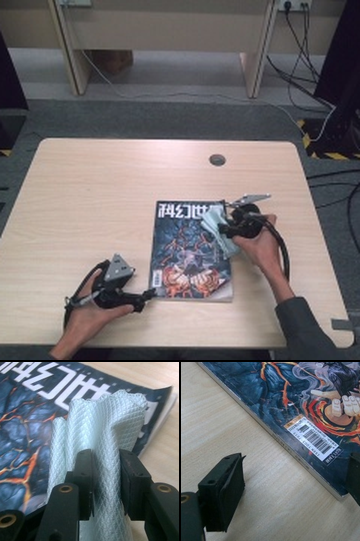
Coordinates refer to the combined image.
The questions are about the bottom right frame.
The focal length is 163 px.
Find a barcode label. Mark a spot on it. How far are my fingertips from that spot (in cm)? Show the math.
Where the fingertips would meet: pixel (296, 462), depth ~ 11.4 cm
Barcode label: pixel (314, 438), depth ~ 12.1 cm
Forward = object depth - fingertip depth = 12.1 - 11.4 = 0.7 cm
Right of the fingertips ~ 1.5 cm
Down from the fingertips ~ -1.7 cm
Total distance = sqrt(forward**2 + right**2 + down**2) = sqrt(0.7**2 + 1.5**2 + (-1.7)**2) = 2.4 cm
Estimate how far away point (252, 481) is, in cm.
10.9
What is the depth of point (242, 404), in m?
0.136
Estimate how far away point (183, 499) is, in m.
0.061
